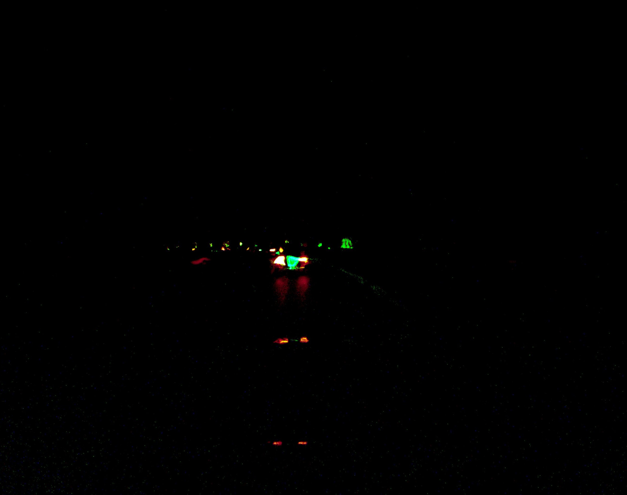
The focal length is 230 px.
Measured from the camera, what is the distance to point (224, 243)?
72478mm

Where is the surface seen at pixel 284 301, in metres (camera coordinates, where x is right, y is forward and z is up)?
(-0.97, 6.88, -1.61)

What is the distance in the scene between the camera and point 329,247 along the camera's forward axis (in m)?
31.1

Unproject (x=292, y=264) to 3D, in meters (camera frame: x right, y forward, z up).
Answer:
(-1.32, 12.33, -0.95)

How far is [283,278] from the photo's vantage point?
11696 mm

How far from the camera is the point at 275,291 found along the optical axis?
8194 millimetres

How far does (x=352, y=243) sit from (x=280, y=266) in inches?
677

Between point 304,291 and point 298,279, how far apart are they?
3061mm

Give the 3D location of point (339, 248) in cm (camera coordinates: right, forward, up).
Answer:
(257, 2810, -24)

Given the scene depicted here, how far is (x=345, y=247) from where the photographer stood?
28150 mm

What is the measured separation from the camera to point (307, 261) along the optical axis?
12410 mm

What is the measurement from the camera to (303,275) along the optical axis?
40.2 feet

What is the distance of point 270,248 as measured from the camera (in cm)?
5594

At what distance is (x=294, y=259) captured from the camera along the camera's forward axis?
12.4m
